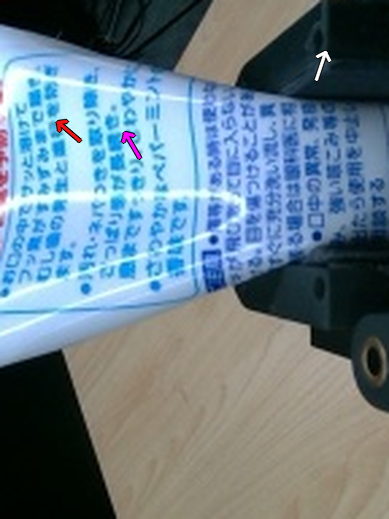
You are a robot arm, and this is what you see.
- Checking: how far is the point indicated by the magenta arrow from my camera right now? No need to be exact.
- 84 mm.
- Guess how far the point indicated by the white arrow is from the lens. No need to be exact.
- 71 mm.
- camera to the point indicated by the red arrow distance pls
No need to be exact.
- 85 mm.
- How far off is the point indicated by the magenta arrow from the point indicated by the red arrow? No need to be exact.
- 10 mm.
